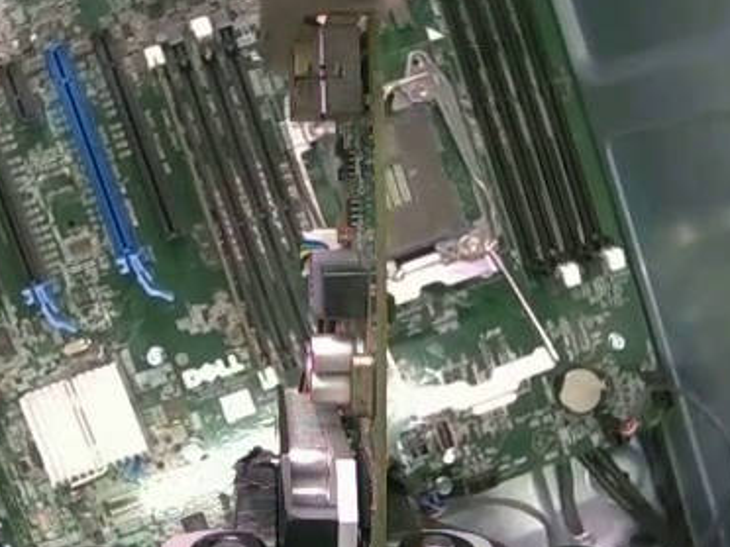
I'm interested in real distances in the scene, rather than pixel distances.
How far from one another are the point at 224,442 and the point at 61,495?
0.07 m

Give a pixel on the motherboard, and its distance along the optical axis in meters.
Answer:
[108, 246], 0.319 meters

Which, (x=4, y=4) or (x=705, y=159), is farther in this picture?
(x=4, y=4)

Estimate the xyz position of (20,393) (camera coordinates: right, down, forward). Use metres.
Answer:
(-0.148, 0.051, 0.318)

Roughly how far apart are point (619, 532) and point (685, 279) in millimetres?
141

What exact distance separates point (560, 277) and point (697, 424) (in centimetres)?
9.1

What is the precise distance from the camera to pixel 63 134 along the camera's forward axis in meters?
0.31

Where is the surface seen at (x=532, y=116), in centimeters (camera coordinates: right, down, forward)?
(7.1, -6.8, 34.0)

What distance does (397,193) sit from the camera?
33.6cm

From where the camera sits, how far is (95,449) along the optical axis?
12.49 inches

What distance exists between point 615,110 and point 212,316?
0.19 metres

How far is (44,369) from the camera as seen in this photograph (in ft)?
1.05

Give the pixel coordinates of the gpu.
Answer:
[334,340]

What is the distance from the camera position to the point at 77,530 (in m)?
0.33

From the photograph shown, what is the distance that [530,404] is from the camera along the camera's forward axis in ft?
1.17

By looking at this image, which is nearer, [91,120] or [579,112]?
[91,120]

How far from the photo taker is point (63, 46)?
1.003ft

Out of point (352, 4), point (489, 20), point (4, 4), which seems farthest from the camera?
point (489, 20)

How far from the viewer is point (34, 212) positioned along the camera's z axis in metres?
0.31
